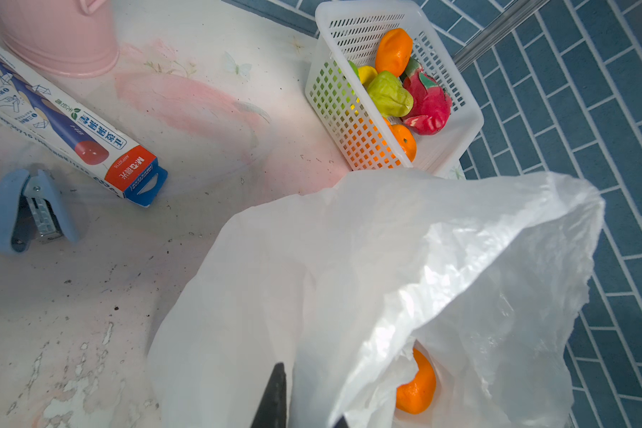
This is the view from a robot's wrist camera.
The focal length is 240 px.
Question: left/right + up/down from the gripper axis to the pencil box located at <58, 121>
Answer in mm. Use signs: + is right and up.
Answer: [-213, 72]

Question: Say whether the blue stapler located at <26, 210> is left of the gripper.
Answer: yes

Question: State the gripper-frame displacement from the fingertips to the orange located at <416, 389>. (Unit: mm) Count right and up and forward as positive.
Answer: [134, -184, 102]

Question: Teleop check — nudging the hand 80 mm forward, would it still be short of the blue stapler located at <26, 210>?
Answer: yes

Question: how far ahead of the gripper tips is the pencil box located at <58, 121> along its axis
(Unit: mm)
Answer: 169

